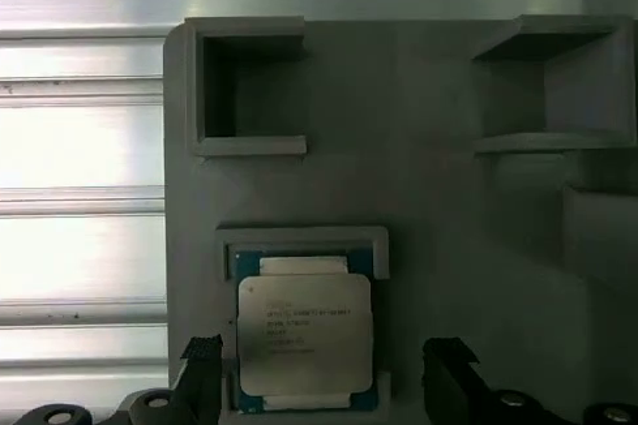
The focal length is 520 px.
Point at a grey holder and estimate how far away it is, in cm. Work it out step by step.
Location: (556, 73)
Opposite edges: (479, 84), (635, 82)
Span in the image = √((635 - 479)² + (84 - 82)²) = 156 px
True span ≈ 4.9 cm
Depth = focal length · true span / span in the image = 520 · 4.9 / 156 = 16.3 cm
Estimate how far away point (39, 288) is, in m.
0.18
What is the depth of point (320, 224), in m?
0.18
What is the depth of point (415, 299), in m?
0.18
